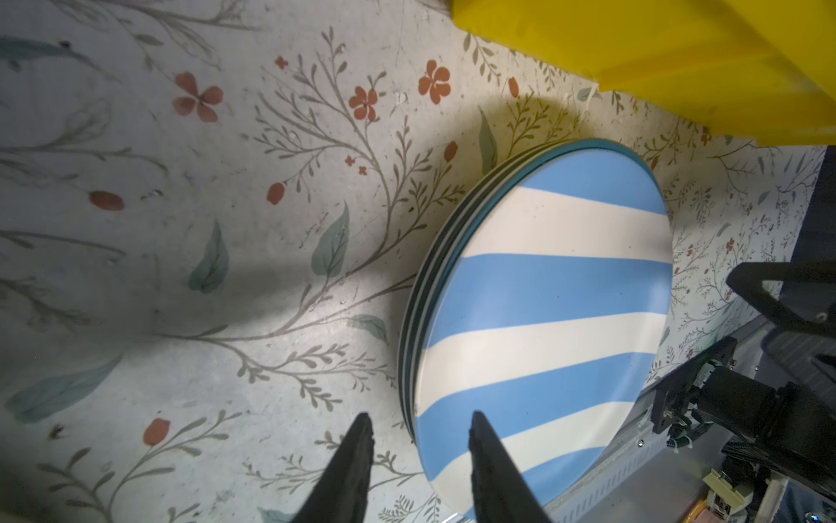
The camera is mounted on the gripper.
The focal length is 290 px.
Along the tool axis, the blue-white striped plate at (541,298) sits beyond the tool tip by 7.2 centimeters.
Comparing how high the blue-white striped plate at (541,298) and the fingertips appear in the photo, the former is higher.
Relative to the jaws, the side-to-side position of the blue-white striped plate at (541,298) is 6.8 centimeters right.
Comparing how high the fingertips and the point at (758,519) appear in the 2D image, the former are higher.
